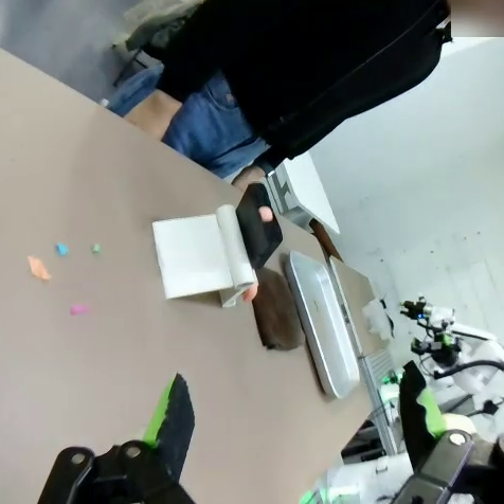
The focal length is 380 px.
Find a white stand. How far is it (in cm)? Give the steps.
Location: (202, 255)
Edge pixels: (161, 271), (246, 251)
Apparent size = √((246 − 161)² + (271 − 251)²) = 87 px
Actual size ≈ 10.9 cm
Distance from the camera = focal length × actual size ÷ apparent size = 380 × 10.9 ÷ 87 = 47.6 cm
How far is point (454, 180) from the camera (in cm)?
364.4
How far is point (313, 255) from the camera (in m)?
1.190
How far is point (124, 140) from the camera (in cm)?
49.1
